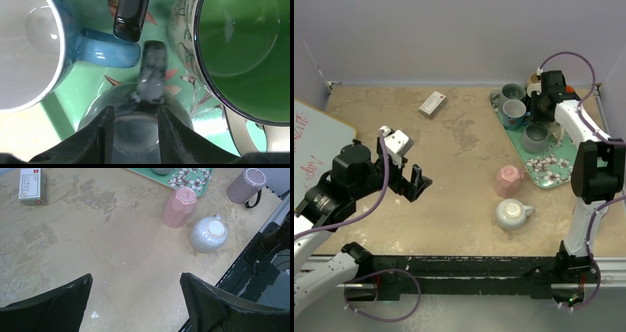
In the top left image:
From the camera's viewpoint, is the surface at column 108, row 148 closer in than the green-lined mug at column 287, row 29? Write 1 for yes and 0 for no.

1

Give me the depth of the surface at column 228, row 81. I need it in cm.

Around 22 cm.

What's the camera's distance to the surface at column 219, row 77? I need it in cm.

Maybe 23 cm.

